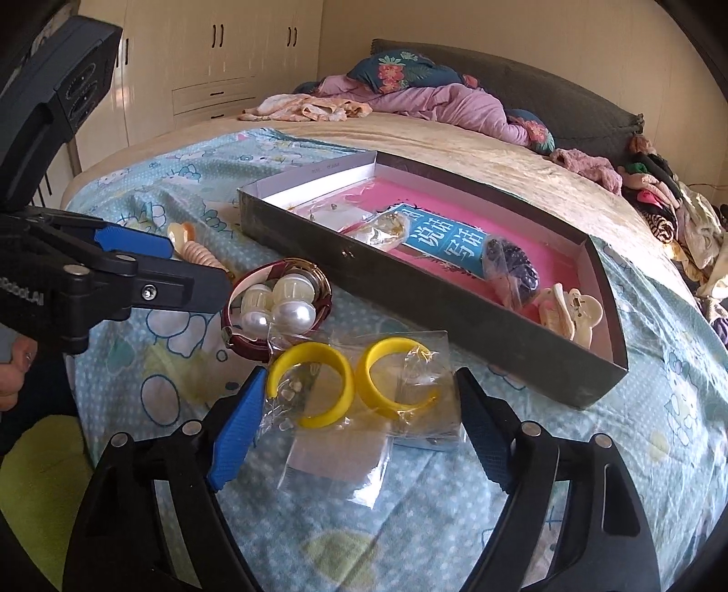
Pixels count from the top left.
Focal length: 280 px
Question: So how far away from us is the surface at (564,203) in this picture?
Answer: It's roughly 18.4in from the lens.

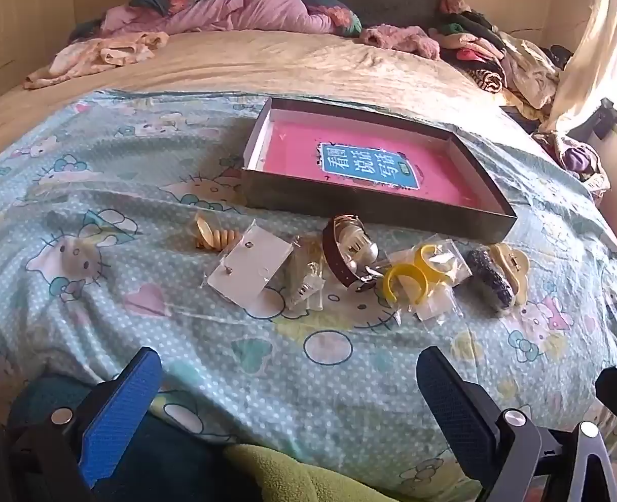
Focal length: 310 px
Question: So how far away from us is the surface at (247,92) in this picture?
Answer: It's roughly 20.9in from the lens.

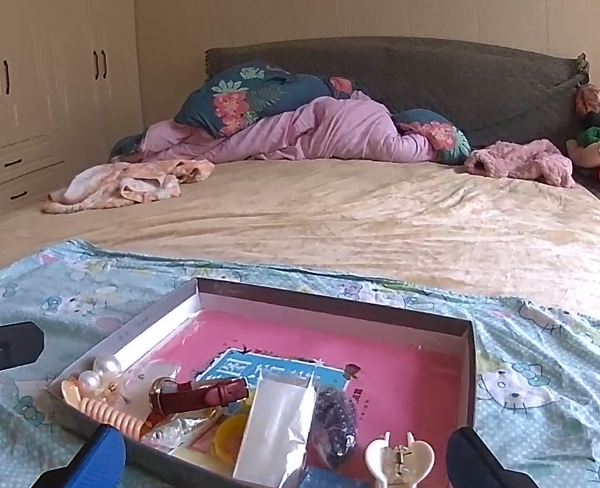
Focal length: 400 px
Question: So how far away from us is the surface at (329,190) in this picture?
Answer: It's roughly 40.5in from the lens.

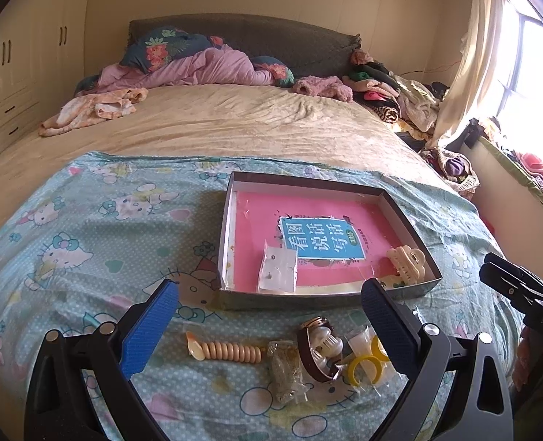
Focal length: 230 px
Question: So how far away from us is the surface at (164,253) in this picture?
Answer: It's roughly 10.4in from the lens.

